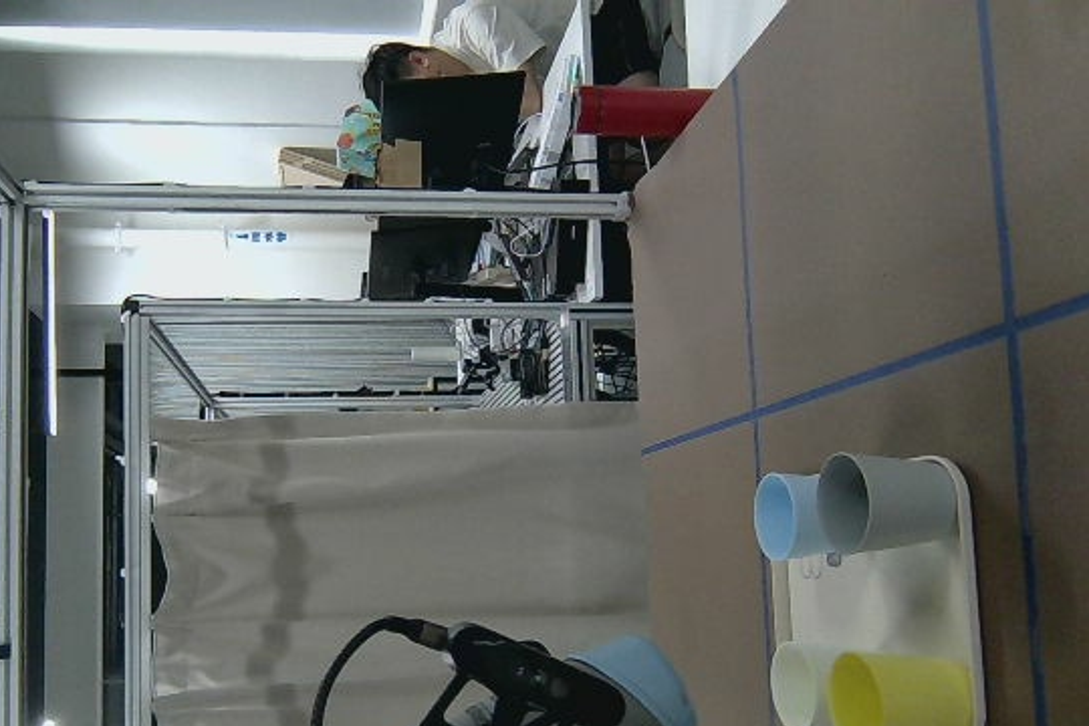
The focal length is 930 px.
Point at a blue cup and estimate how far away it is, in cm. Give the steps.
Pixel: (785, 513)
Opposite edges: (783, 474), (796, 558)
Span in pixels = sqrt((796 - 783)^2 + (558 - 474)^2) = 85 px
Actual span ≈ 7.0 cm
Depth = focal length * actual span / span in pixels = 930 * 7.0 / 85 = 76.6 cm
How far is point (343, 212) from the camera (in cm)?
140.5
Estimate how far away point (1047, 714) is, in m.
0.608
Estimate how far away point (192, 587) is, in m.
1.911
